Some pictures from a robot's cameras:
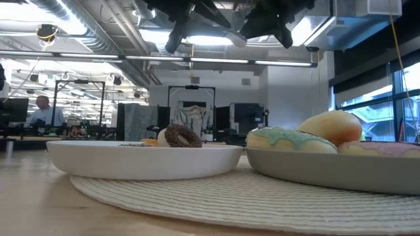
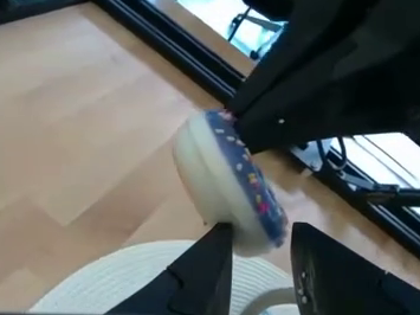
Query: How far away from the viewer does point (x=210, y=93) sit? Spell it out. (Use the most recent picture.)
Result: Fifty-nine centimetres
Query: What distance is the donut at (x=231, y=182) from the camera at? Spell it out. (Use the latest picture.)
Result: Eleven centimetres
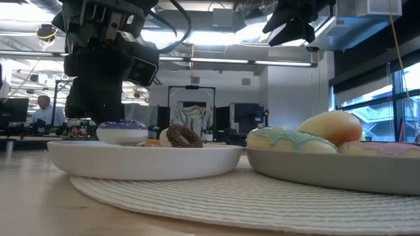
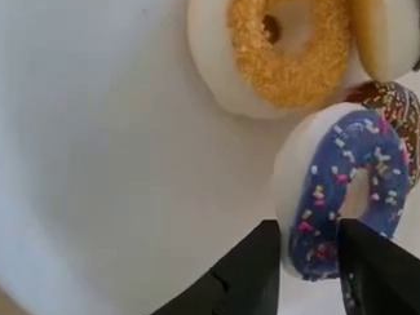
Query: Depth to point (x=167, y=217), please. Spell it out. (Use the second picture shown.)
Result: Forty centimetres
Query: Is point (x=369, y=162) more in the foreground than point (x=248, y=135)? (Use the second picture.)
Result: No
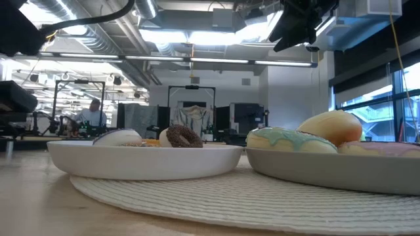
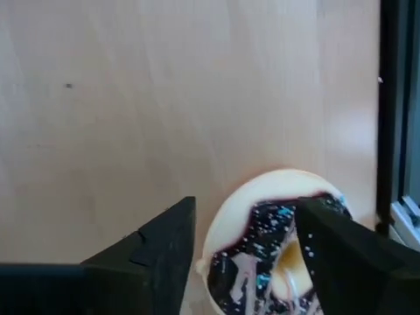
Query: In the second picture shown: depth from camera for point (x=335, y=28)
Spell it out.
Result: Fourteen centimetres
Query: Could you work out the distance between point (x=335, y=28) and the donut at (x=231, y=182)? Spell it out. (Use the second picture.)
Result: Seven centimetres
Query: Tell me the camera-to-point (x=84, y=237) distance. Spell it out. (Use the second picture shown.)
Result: Thirty-four centimetres
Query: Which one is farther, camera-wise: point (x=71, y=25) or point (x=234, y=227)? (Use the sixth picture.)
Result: Point (x=234, y=227)
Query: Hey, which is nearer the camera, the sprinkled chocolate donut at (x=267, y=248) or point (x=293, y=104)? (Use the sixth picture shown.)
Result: The sprinkled chocolate donut at (x=267, y=248)
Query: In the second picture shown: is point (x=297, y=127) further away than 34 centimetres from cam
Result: No
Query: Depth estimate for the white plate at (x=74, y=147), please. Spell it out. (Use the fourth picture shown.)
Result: Eleven centimetres
